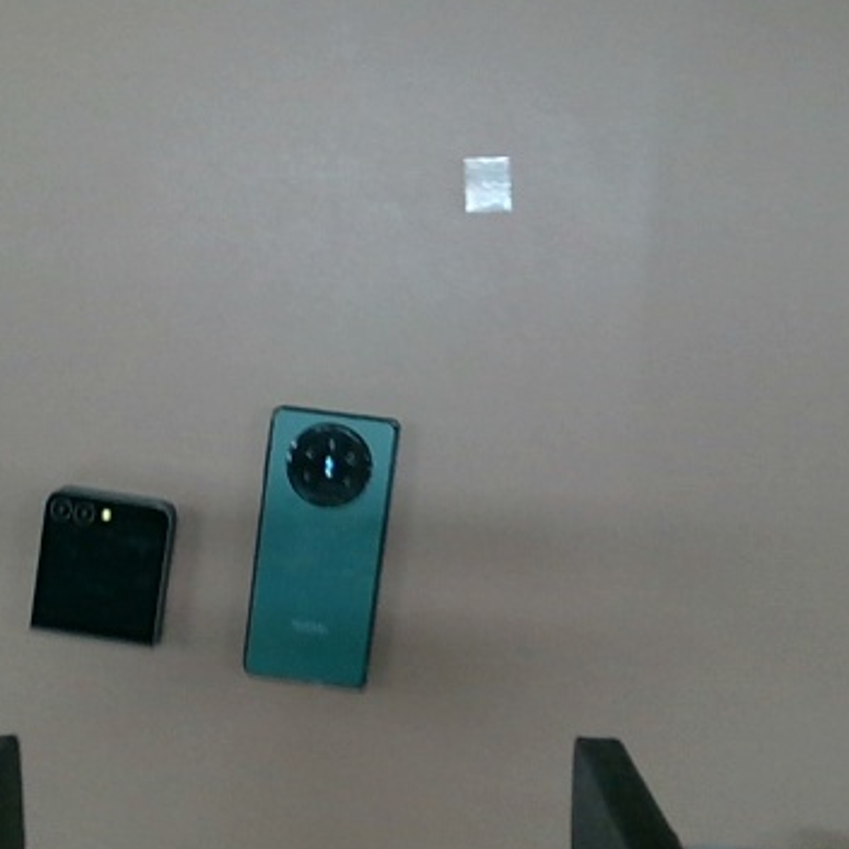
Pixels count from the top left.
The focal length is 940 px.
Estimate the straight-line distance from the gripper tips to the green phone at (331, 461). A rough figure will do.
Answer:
36 cm, roughly.
